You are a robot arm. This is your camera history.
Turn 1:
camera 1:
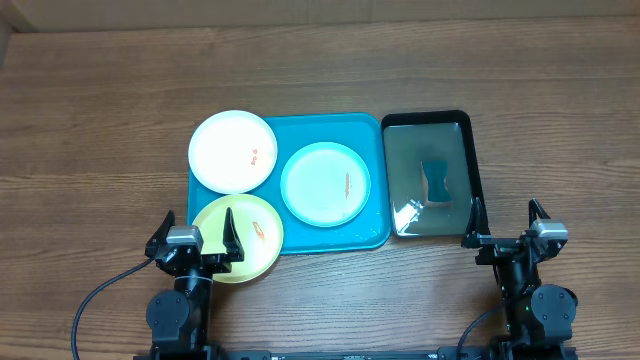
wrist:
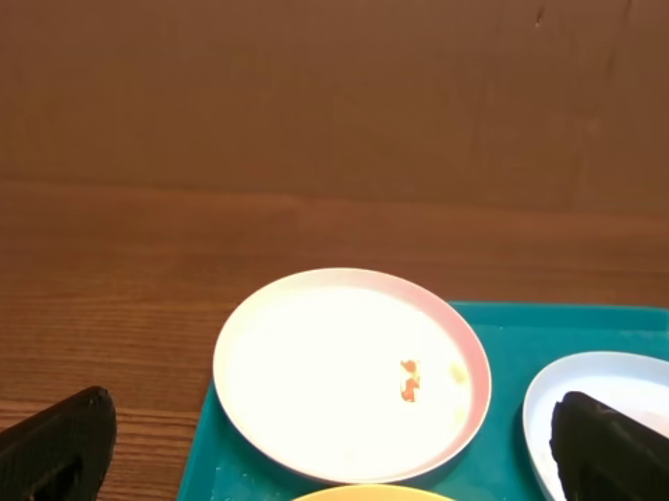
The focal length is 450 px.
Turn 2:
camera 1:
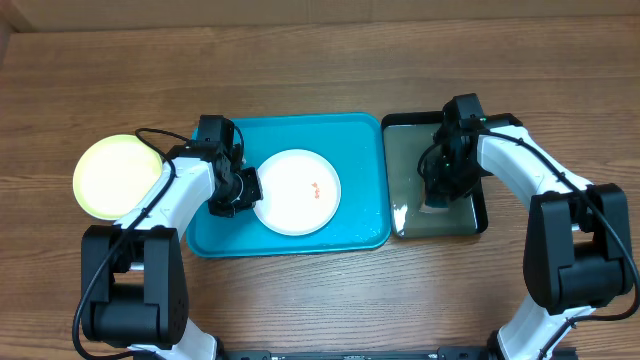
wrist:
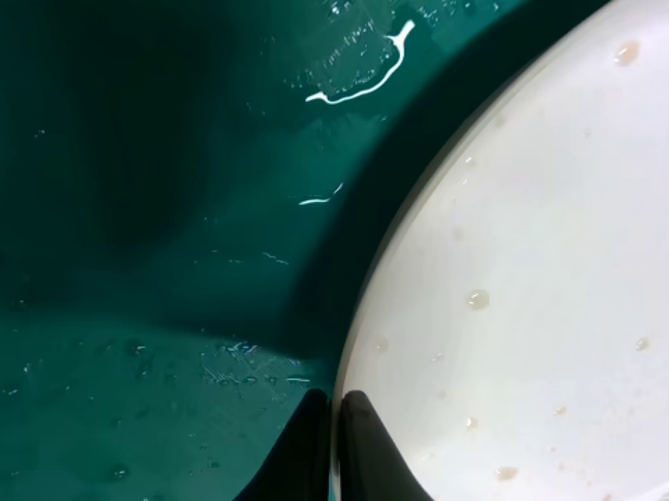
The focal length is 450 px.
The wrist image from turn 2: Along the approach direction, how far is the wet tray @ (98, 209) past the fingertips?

0.3 inches

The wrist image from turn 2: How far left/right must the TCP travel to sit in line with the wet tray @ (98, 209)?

left by 1.7 inches

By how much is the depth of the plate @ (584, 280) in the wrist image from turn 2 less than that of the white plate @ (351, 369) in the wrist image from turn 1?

8.5 inches

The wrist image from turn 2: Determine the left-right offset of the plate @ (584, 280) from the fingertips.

right by 2.4 inches

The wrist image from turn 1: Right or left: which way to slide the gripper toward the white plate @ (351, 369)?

right

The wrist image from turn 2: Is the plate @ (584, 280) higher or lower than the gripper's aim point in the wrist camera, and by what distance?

up by 0.7 inches

